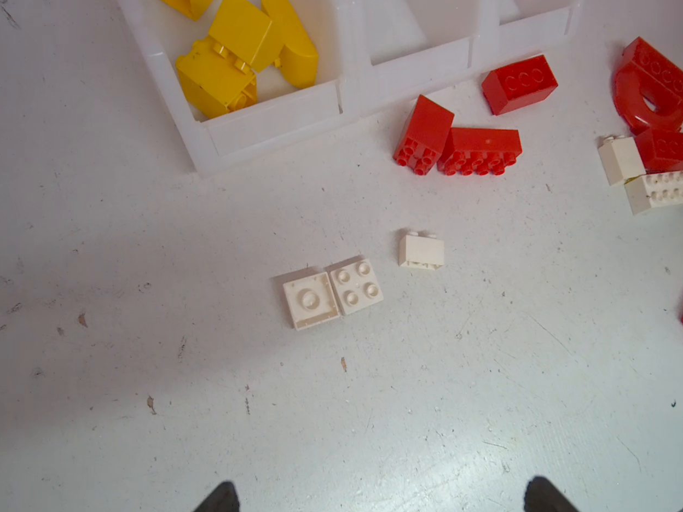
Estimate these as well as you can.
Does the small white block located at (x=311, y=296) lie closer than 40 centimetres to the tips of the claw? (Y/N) Y
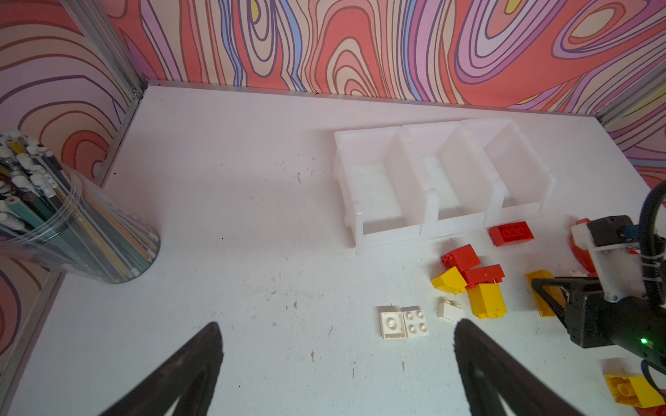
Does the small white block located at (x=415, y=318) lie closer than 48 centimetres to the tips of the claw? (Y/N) Y
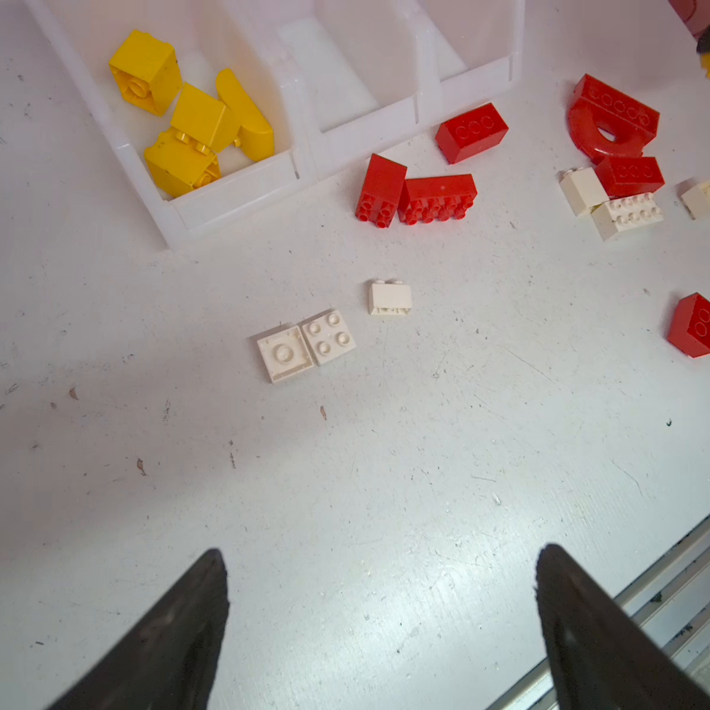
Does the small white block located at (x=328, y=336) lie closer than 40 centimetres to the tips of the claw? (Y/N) Y
